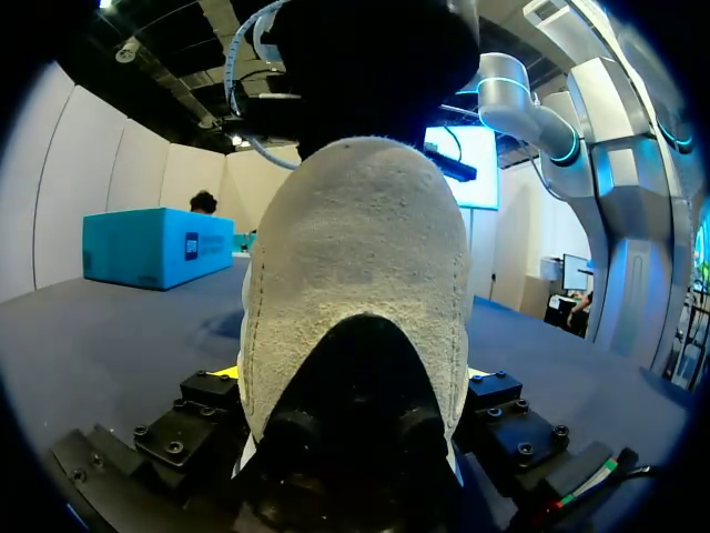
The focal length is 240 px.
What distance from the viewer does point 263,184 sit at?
2347 mm

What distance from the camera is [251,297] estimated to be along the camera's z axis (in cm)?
5.9

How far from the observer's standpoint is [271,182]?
2.33 metres

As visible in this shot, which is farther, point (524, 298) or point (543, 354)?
point (524, 298)

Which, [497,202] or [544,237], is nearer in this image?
[497,202]

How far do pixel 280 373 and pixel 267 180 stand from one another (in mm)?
2671

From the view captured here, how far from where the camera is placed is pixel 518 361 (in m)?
0.18

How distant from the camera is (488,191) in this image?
1.36 metres

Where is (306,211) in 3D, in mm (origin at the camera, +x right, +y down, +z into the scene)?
(-11, -15, 56)

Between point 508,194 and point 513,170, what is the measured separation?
1.624 ft

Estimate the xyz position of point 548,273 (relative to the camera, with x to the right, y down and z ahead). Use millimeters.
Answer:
(2339, 20, 2087)

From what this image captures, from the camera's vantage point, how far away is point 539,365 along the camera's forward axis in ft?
0.54

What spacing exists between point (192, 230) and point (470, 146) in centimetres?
175.4

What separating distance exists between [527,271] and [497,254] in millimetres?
599

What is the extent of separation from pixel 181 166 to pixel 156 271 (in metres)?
2.55

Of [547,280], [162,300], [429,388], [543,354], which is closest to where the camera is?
[429,388]

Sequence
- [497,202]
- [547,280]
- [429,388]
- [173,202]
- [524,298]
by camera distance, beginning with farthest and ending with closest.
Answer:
[524,298] > [547,280] > [173,202] > [497,202] > [429,388]

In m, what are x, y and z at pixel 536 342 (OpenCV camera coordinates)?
(0.232, 0.089, 0.220)

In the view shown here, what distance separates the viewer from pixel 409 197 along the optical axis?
56 mm

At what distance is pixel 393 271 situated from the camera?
0.06 meters

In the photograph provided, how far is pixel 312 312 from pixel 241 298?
0.33 m

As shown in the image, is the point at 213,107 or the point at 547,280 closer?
the point at 547,280

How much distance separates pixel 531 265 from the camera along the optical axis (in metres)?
2.39
